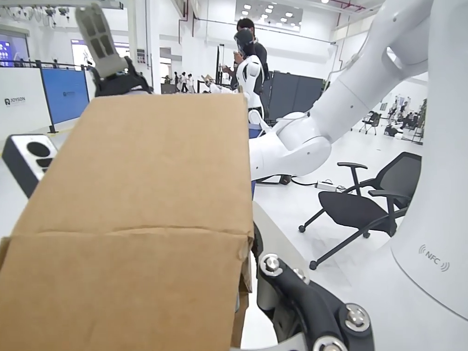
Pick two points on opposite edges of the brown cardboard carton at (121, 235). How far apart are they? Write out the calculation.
Actual size ≈ 7.3 cm
Endpoints: (11, 235), (252, 235)
Apparent size = 252 − 11 = 241 px
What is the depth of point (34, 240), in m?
0.062
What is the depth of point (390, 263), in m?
0.315
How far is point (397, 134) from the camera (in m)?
6.126
